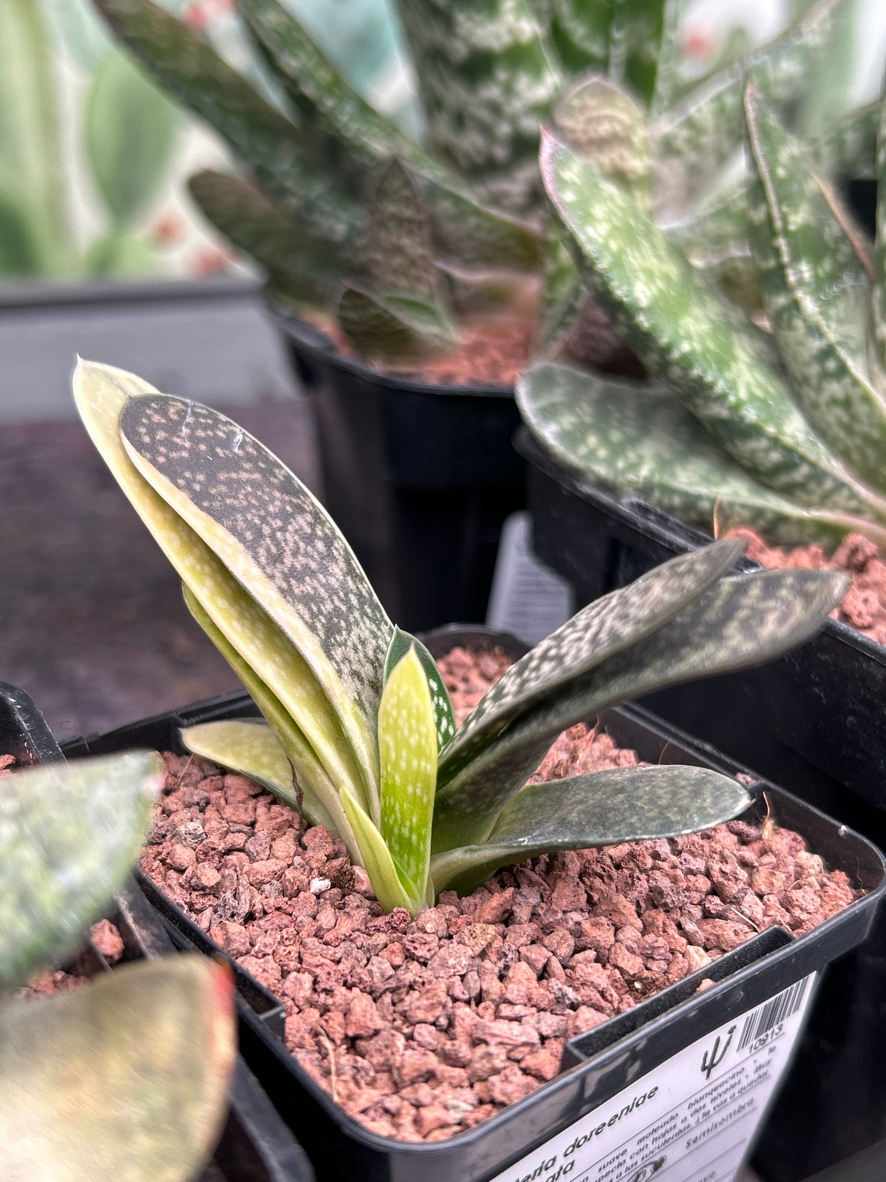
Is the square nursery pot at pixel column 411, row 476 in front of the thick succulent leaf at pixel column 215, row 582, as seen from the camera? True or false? false
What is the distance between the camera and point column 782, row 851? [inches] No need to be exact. approximately 9 in
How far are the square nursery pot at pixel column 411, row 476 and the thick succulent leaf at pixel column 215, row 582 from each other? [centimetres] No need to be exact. approximately 13 cm
